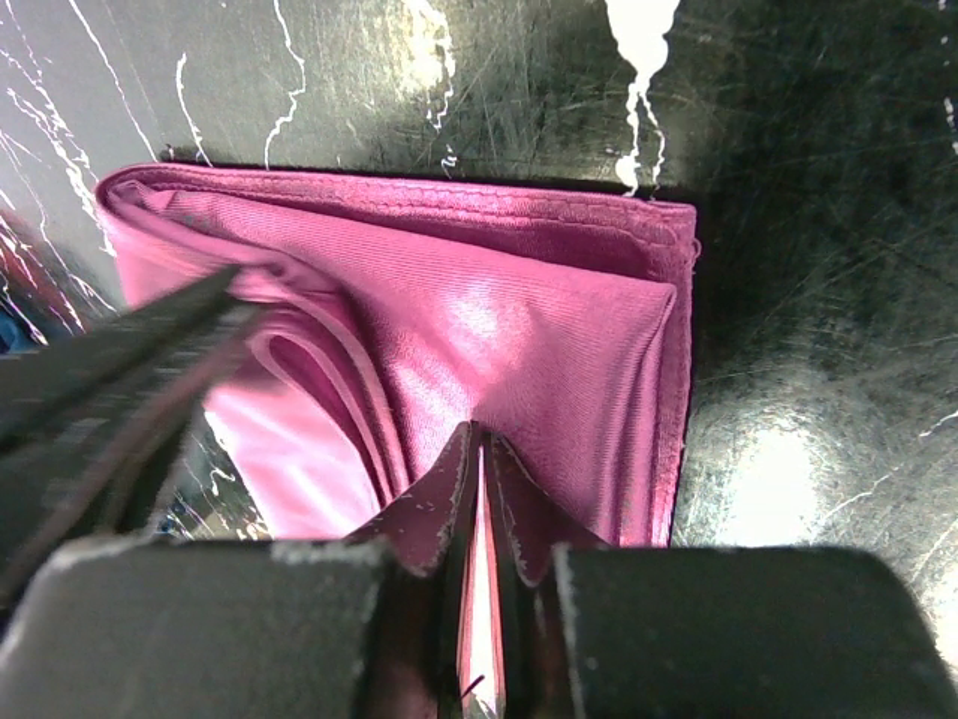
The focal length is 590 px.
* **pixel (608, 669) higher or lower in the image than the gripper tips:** Lower.
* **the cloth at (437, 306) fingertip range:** 4 centimeters.
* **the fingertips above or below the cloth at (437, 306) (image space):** Below.
